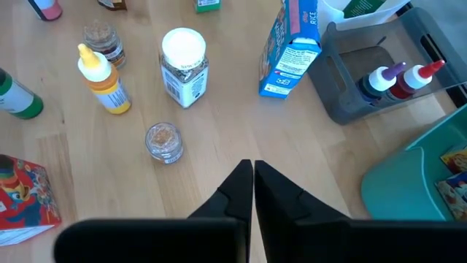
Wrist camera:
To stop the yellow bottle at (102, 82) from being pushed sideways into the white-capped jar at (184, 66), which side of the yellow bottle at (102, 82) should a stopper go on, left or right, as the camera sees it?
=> Right.
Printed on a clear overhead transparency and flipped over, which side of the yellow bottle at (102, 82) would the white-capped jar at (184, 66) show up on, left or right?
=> Left.
